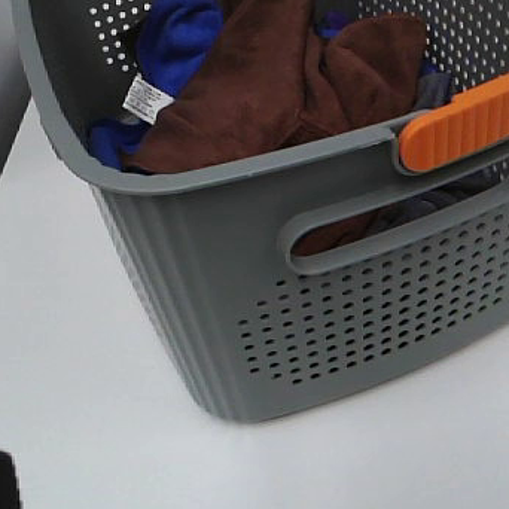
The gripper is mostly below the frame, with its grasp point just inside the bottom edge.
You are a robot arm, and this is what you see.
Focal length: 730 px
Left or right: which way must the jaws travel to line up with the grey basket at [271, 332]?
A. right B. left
B.
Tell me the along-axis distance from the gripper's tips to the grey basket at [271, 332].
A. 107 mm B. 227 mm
B.
